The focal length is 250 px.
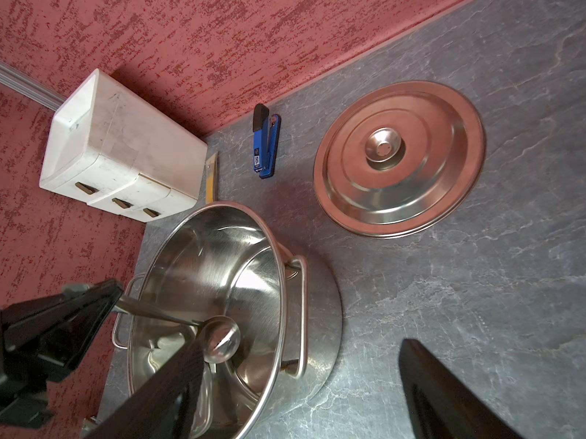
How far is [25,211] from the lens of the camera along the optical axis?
604 mm

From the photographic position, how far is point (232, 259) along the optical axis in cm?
46.7

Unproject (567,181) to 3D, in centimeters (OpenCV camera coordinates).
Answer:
(31.3, -4.1, 27.3)

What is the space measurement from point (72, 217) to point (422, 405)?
877 mm

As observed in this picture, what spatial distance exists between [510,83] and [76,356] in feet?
1.96

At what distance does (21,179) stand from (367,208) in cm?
81.0

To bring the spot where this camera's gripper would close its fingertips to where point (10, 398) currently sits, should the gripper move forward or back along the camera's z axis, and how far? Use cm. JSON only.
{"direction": "forward", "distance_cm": 9.4}

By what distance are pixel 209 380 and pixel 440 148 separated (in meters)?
0.47

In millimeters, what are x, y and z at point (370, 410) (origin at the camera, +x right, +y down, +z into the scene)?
(99, 225, 314)

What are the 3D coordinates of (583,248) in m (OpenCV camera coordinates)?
(0.304, 0.029, 0.252)

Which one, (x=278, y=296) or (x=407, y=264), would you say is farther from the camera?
(x=278, y=296)

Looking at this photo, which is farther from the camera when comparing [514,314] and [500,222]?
[500,222]

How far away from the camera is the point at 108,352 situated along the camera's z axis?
2.321ft

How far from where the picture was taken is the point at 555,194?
0.28 meters

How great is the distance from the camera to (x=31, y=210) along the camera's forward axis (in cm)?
61.3

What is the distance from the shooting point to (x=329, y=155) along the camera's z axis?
45.7 cm

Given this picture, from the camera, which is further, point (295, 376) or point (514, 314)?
point (514, 314)

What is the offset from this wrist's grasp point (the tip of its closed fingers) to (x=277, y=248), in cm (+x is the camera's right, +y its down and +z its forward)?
(-1.8, -2.1, 16.2)

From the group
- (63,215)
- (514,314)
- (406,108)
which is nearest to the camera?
(514,314)

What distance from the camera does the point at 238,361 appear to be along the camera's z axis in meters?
0.43

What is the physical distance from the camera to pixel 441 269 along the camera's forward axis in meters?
0.32

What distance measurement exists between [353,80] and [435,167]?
0.849ft

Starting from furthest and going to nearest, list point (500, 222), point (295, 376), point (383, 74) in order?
point (383, 74) > point (500, 222) > point (295, 376)

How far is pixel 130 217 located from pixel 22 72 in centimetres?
39.8

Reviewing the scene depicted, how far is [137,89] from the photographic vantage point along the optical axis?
641 millimetres

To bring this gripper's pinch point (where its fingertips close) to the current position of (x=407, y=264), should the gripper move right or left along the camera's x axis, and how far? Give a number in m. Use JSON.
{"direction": "right", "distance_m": 0.157}

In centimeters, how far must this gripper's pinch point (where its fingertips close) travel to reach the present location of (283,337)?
13.6
